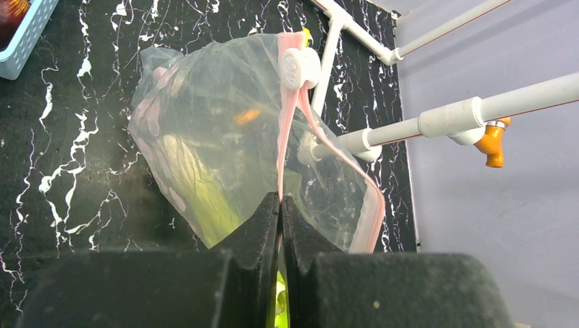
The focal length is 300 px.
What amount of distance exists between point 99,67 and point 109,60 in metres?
0.019

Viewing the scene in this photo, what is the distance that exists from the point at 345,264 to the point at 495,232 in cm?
78.6

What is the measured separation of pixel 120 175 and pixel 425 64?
2.611 ft

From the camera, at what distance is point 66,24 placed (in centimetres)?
39.3

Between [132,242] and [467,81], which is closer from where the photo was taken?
[132,242]

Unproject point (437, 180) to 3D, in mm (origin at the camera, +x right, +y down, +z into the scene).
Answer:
(402, 34, 770)

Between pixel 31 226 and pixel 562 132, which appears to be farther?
pixel 562 132

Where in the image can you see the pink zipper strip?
(284, 137)

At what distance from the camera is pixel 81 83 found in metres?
0.393

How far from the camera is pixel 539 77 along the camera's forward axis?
1.965ft

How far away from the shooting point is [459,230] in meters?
0.718

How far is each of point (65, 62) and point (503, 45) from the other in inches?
33.05

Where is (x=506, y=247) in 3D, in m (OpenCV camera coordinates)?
(0.484, 0.175, 0.633)

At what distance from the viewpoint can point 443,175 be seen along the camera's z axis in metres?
0.756

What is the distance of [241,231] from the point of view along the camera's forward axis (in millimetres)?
95

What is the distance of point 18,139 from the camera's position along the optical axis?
34.7 cm

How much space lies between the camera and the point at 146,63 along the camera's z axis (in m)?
0.434

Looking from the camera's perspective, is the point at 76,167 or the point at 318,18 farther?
the point at 318,18
